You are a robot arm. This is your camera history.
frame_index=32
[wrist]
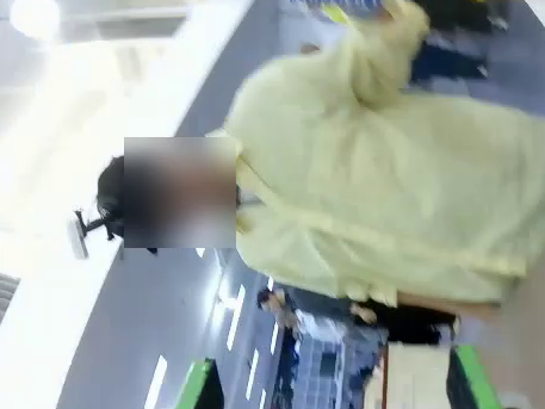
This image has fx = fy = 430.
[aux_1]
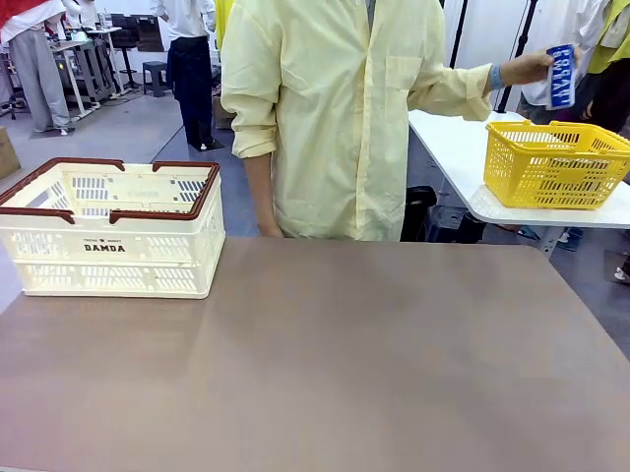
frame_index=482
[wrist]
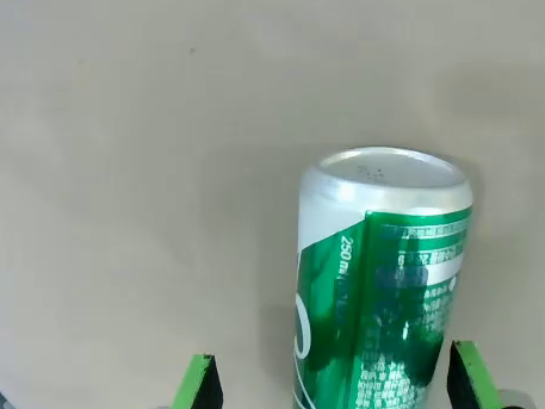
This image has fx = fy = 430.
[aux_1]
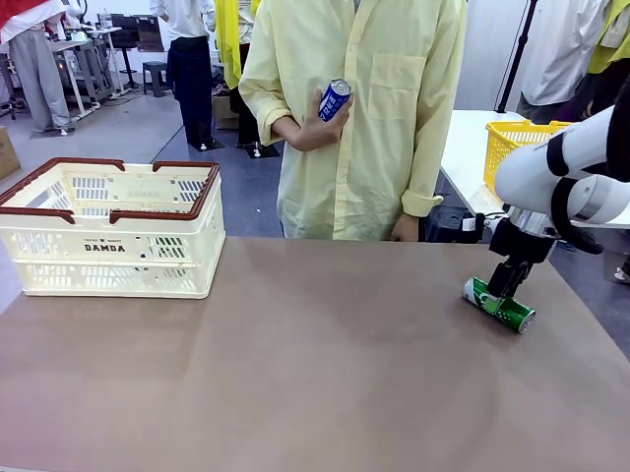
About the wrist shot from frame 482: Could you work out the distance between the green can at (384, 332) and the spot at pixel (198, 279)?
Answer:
Around 0.4 feet.
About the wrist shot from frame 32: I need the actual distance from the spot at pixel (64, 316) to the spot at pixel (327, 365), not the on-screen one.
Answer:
Around 19.8 feet.
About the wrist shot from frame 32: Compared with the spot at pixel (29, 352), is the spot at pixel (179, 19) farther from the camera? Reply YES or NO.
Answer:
YES.
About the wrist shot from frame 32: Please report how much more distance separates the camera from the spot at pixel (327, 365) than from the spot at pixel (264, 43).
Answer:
Around 9.3 feet.
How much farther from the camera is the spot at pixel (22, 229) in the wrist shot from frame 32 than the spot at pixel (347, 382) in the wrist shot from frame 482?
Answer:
9.5 feet.
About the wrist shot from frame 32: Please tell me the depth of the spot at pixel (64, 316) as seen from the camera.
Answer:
Around 7.5 feet.
